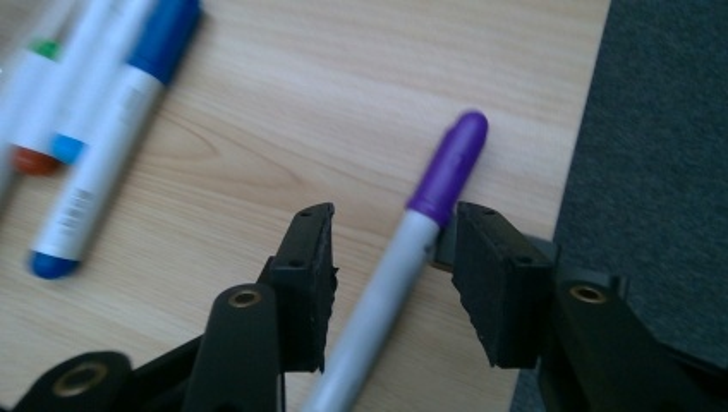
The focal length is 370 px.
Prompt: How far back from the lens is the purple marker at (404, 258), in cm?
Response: About 13.7 centimetres

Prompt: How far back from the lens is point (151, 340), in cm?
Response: About 14.4 centimetres

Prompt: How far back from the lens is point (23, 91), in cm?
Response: About 15.6 centimetres

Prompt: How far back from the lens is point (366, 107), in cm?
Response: About 16.1 centimetres

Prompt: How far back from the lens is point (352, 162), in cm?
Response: About 15.6 centimetres

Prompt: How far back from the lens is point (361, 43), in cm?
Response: About 16.8 centimetres

